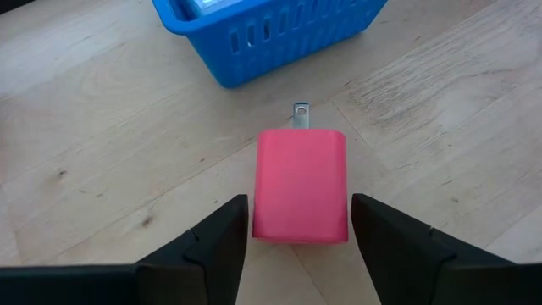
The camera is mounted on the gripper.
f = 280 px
Guess how far the pink plug block @ 301,191 is from the lens. Don't guess: give 'can't see it' if it isn't shown.
9.0cm.

